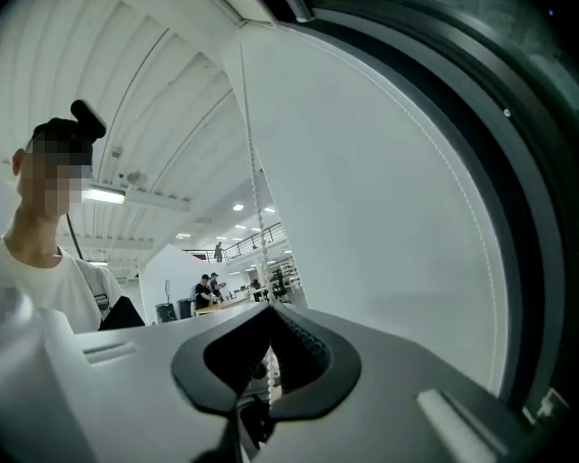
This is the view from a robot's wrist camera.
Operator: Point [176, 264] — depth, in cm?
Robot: 345.0
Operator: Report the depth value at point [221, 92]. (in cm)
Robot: 89.6
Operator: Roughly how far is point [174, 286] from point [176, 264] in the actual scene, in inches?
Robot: 22.7
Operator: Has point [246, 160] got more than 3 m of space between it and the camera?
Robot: nope
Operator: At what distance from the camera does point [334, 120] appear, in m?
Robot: 0.176
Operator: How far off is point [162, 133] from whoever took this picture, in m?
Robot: 0.960
